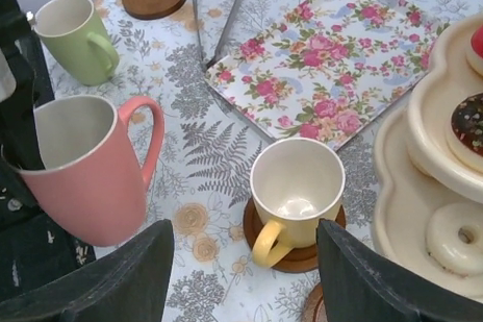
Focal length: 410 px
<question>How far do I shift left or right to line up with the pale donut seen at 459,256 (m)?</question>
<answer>About 0.197 metres right.</answer>
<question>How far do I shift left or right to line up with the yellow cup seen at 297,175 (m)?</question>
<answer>About 0.048 metres right.</answer>
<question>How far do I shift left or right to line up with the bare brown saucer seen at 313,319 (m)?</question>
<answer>About 0.063 metres right.</answer>
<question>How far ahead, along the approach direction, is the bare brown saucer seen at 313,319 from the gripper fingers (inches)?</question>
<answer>Estimated 2.5 inches.</answer>
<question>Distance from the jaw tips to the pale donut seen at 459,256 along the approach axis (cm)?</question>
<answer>10.5 centimetres more.</answer>
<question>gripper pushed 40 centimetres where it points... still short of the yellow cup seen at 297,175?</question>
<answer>nope</answer>
